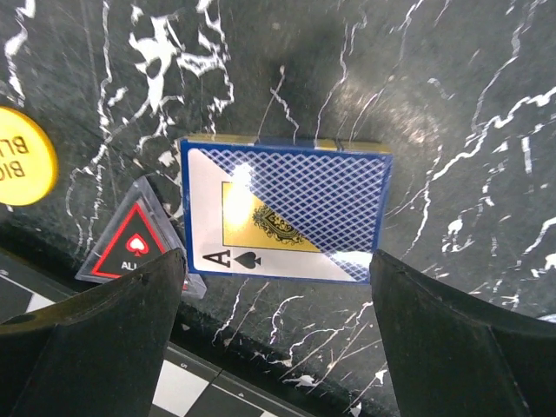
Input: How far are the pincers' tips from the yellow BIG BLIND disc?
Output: approximately 133 millimeters
